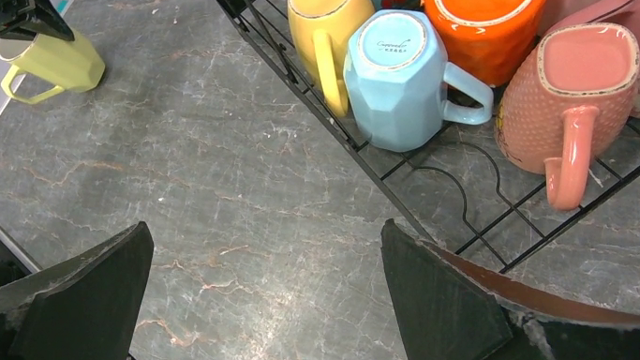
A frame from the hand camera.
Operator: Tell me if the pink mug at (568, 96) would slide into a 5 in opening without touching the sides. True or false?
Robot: True.
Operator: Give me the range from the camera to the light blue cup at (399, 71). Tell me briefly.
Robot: The depth is 10.9 in.
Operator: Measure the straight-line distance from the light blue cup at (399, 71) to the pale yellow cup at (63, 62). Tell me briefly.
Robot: I get 16.7 in.
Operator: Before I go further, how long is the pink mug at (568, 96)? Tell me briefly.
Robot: 4.5 in end to end.
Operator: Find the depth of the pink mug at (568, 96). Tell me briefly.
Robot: Looks like 9.4 in.
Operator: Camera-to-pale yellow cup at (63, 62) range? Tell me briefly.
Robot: Looks like 19.9 in.
